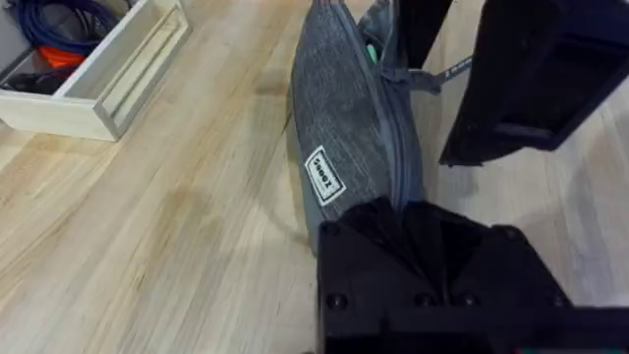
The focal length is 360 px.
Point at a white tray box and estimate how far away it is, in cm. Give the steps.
Location: (109, 69)
Opposite edges: (33, 131), (188, 30)
Apparent span = √((188 - 33)² + (131 - 30)²) = 185 px
Actual span ≈ 19.0 cm
Depth = focal length × actual span / apparent span = 360 × 19.0 / 185 = 37.0 cm
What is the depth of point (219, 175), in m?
0.296
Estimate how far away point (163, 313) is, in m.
0.232
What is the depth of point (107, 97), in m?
0.323
